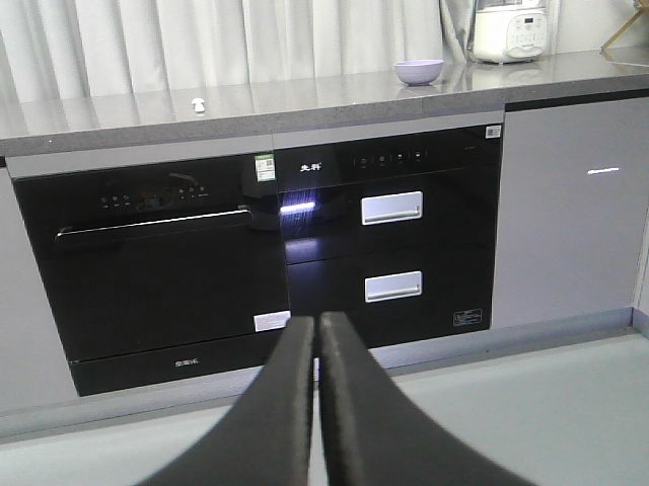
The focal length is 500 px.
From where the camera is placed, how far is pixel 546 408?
1348mm

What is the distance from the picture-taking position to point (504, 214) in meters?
1.372

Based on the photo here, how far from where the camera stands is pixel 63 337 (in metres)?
1.282

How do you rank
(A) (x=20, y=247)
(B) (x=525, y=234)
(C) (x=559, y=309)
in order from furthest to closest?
(C) (x=559, y=309) → (B) (x=525, y=234) → (A) (x=20, y=247)

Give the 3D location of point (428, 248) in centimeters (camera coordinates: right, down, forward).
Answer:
(31.5, 7.0, 137.9)

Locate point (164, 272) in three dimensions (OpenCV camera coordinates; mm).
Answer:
(-369, 125, 1265)

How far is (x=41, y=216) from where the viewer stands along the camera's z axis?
1.163 metres

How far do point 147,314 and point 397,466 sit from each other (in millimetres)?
1326

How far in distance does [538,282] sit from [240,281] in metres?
0.861

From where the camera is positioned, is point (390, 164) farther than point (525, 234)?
No

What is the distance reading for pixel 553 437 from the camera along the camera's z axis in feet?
4.111

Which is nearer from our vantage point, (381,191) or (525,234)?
(381,191)

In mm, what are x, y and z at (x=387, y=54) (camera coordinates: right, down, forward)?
(264, -595, 1783)

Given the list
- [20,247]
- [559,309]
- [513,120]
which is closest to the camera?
[20,247]

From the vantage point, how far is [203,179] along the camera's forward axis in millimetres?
1200

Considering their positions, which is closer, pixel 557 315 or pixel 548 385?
pixel 548 385

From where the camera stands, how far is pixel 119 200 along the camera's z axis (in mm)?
1183

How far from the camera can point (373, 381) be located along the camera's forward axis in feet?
0.288

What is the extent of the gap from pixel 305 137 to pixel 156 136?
0.339 meters

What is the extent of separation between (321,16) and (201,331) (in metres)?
1.084

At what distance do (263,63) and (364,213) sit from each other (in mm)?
732

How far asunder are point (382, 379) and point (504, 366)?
1.592 meters

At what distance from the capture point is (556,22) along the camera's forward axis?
1820mm
